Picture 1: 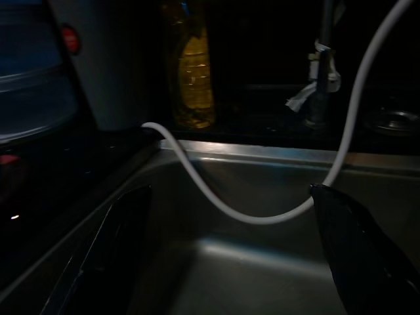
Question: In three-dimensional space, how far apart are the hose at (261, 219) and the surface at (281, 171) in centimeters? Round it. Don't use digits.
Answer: Eight centimetres

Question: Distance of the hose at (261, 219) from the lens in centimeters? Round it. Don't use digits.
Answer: Forty centimetres

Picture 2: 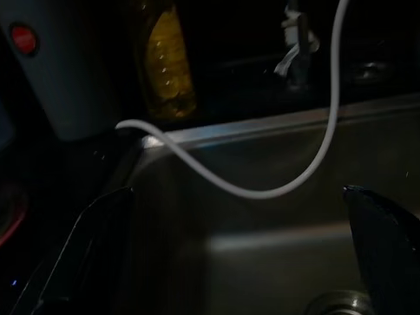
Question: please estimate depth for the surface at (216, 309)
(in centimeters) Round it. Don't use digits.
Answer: Fifty centimetres

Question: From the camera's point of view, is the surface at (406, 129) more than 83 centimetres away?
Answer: No

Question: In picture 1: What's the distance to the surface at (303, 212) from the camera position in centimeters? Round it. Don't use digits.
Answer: Thirty-eight centimetres

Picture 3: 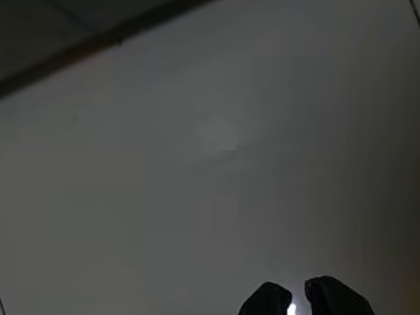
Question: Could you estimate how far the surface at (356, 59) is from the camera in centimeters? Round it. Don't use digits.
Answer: Sixty-one centimetres

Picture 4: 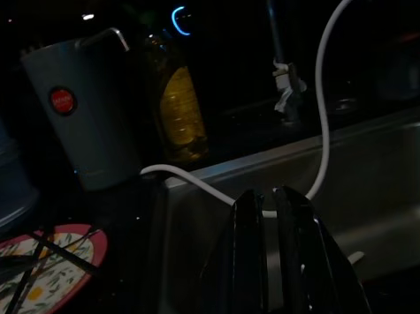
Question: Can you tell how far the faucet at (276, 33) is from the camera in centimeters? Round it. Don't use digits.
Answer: Sixty-one centimetres

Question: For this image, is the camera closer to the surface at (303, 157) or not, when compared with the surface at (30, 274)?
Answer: No

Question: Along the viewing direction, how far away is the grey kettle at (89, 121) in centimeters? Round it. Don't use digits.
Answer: Fifty-eight centimetres

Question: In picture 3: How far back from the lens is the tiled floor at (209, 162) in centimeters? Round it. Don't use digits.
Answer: Sixty-six centimetres

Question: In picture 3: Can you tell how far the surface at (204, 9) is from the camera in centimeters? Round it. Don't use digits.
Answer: Sixty-six centimetres

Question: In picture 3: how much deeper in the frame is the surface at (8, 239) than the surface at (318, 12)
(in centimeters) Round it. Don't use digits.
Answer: Ten centimetres

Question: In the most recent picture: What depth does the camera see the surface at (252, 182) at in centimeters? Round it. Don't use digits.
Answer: Sixty-three centimetres

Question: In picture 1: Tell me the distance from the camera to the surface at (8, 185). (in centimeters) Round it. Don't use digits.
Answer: Thirty-one centimetres

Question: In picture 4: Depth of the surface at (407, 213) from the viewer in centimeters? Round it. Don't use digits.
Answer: Sixty-five centimetres

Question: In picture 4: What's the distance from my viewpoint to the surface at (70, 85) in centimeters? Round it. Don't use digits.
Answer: Fifty-six centimetres

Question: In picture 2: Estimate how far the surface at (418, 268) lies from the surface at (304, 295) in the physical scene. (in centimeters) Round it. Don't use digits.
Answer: Forty-seven centimetres

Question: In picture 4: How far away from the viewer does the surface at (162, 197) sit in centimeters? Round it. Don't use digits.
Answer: Fifty-eight centimetres

